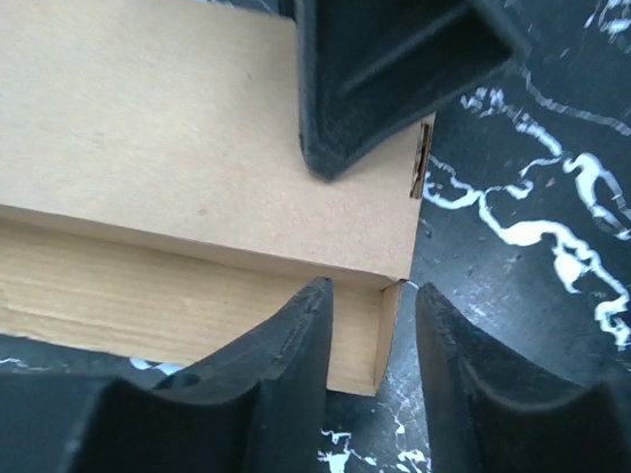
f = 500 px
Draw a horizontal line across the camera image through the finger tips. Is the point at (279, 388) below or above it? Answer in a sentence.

In the camera image, the point at (279, 388) is below the finger tips.

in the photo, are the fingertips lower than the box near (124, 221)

Yes.

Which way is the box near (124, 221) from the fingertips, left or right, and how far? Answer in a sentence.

The lateral move that lines the hand up with the box near (124, 221) is 3.3 in left.

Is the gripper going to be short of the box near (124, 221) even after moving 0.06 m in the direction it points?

No.

